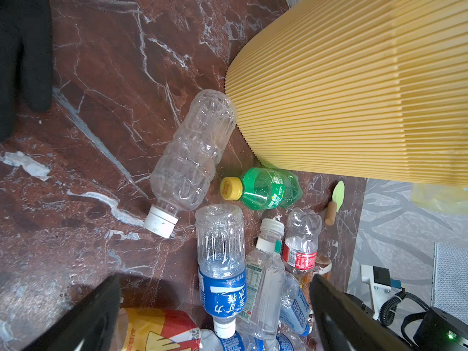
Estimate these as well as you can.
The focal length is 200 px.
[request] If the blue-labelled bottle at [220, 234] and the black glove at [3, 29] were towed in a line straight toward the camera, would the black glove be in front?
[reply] yes
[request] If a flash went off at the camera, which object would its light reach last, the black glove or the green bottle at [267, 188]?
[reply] the green bottle
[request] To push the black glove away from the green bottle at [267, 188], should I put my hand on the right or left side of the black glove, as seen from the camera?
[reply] right
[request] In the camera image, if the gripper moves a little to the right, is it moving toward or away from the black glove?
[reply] away from
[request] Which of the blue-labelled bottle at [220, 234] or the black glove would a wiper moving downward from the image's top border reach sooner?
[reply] the black glove
